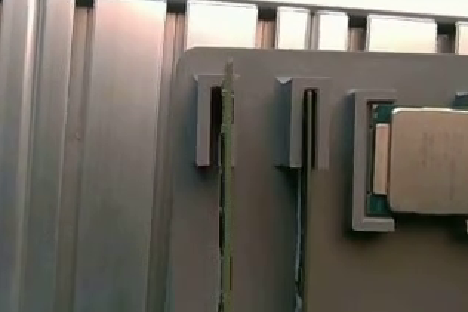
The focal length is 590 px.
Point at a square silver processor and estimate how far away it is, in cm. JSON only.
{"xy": [433, 170], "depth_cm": 23.5}
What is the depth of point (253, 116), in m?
0.25
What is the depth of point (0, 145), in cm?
25.4
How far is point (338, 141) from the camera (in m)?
0.25
